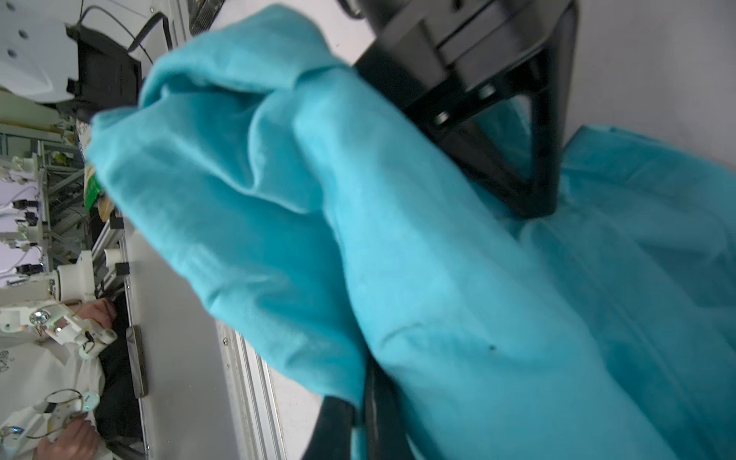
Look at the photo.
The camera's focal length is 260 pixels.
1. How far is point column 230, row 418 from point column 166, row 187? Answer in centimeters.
39.9 cm
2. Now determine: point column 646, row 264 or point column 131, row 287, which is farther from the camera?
point column 131, row 287
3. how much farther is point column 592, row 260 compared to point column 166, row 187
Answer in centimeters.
4.8 cm
